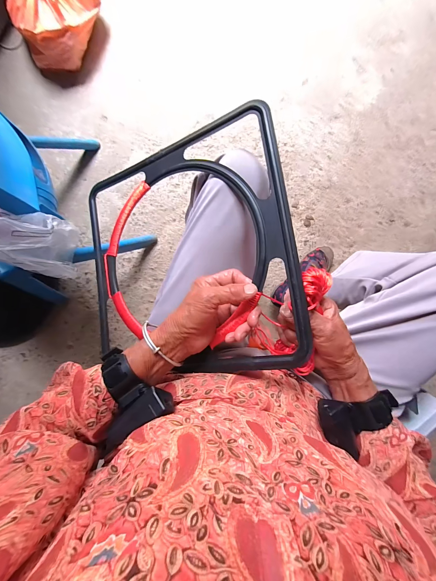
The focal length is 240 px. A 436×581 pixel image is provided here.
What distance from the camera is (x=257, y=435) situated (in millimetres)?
224

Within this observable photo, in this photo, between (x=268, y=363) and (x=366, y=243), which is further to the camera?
(x=366, y=243)

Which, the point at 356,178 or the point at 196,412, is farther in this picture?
the point at 356,178

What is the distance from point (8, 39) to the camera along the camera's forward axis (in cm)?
76.1

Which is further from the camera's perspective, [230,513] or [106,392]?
[106,392]

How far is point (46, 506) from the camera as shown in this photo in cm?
17.6

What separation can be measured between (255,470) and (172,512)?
64mm

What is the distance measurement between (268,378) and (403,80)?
1.012 metres

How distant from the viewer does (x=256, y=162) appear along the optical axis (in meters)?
0.328

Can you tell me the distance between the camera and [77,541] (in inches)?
5.90

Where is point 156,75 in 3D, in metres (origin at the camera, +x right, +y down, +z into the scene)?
(-0.200, -0.703, 0.807)

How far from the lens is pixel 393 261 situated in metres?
0.446

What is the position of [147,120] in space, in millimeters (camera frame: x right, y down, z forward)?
(-234, -566, 820)

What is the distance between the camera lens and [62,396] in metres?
0.261

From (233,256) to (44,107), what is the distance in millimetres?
879

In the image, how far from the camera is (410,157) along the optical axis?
0.751m

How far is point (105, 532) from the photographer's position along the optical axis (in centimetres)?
15.1

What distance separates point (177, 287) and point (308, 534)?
10.76 inches

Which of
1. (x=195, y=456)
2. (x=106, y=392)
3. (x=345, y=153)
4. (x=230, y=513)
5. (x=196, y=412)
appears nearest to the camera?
(x=230, y=513)

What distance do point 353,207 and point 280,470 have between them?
2.611 ft

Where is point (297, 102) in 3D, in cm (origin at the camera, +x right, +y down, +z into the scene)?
(24.9, -58.3, 75.9)

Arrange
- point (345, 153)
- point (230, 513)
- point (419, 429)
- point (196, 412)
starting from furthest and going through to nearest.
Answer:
point (345, 153), point (419, 429), point (196, 412), point (230, 513)

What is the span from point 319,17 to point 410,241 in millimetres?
748
